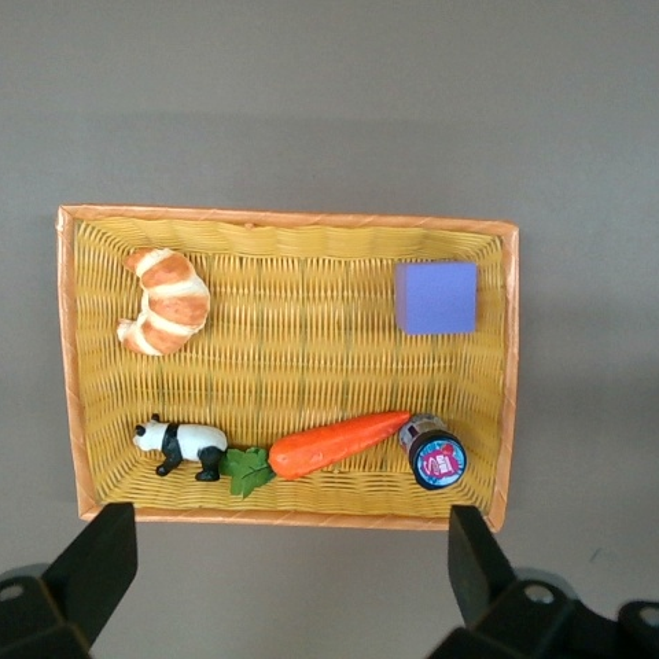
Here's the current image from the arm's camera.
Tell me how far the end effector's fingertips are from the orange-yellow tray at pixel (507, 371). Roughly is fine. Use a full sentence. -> The distance from the fingertips to the orange-yellow tray is 35 centimetres.
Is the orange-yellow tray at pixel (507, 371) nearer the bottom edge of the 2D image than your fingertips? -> No.
